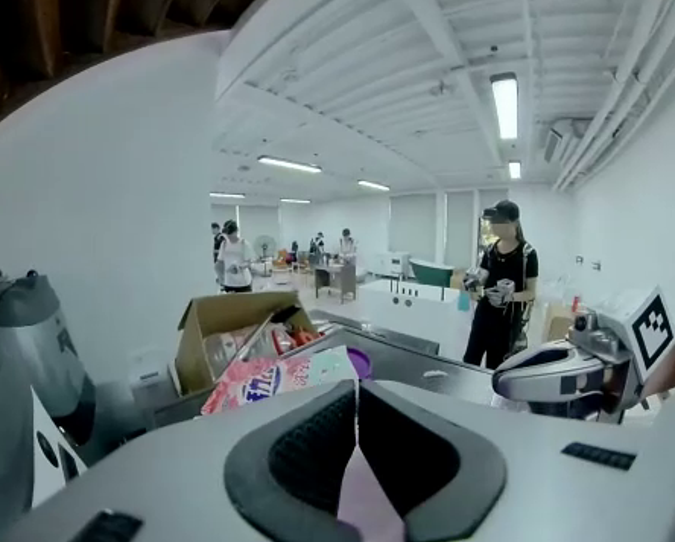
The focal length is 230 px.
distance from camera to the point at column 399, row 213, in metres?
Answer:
5.145 metres, roughly.
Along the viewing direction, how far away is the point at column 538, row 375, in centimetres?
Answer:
That's 15.4 centimetres.
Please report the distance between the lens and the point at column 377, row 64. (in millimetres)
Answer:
About 1544 millimetres from the camera.
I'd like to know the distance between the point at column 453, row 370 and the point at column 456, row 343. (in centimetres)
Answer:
Somewhere around 254.8 centimetres.
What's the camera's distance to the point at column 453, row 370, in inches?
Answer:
It's about 18.8 inches away.
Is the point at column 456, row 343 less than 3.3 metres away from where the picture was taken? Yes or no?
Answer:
yes
